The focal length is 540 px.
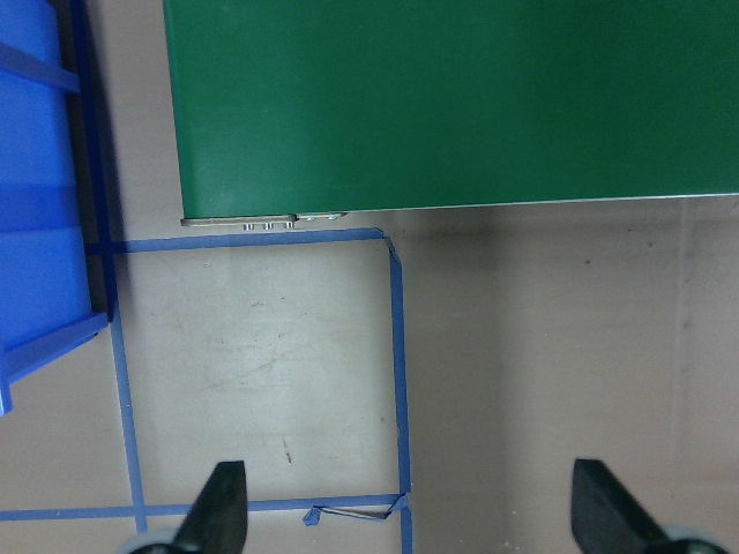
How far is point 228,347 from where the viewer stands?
0.458m

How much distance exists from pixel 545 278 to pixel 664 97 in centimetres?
16.0

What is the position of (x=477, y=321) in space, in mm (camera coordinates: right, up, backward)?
(89, -36, -455)

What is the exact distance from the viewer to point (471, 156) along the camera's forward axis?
0.367 metres

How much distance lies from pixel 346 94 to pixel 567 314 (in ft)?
0.843

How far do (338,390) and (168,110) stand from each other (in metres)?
0.270

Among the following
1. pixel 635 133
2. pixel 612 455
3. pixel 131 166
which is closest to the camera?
pixel 635 133

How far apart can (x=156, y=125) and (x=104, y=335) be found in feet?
0.596

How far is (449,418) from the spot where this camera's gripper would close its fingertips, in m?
0.320

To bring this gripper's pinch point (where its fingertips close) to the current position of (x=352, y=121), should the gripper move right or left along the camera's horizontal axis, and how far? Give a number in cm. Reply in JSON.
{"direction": "left", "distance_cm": 2.6}

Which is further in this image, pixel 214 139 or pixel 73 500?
pixel 73 500

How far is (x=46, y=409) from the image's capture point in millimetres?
466

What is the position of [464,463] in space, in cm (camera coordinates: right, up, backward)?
(8.2, -16.4, -47.6)

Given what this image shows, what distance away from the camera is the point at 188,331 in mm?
456

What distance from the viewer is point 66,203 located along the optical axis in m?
0.418

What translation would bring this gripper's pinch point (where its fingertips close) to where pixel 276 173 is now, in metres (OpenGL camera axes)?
(-0.078, 0.130, -0.208)

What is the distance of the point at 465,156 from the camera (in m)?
0.367

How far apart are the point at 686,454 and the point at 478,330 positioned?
0.220 m

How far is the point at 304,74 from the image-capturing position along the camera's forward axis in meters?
0.358

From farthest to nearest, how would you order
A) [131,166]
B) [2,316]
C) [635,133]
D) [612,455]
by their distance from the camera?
[612,455] → [131,166] → [635,133] → [2,316]

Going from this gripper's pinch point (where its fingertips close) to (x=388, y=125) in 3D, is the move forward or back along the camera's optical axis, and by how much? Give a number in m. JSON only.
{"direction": "forward", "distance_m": 0.203}

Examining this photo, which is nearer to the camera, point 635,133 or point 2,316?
point 2,316

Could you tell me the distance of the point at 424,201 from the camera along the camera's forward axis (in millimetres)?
370

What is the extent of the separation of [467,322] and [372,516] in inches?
7.73

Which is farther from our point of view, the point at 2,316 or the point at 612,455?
the point at 612,455

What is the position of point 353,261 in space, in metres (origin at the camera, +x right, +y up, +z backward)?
(-0.016, 0.015, -0.447)

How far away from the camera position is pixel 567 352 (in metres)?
0.460
